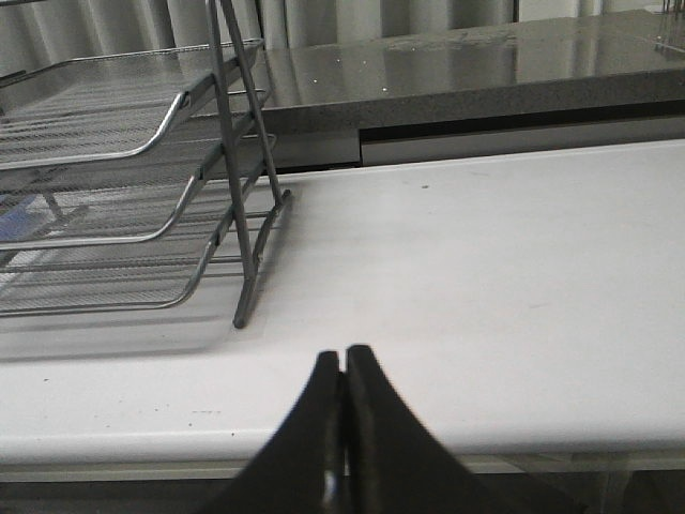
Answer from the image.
Operator: Could you tell me how far apart the point at (x=484, y=192) and the point at (x=51, y=357) really are in mm? A rough figure will do. Tell me briefly.
Robot: About 483 millimeters apart.
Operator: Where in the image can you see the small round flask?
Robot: There isn't a small round flask in this view.
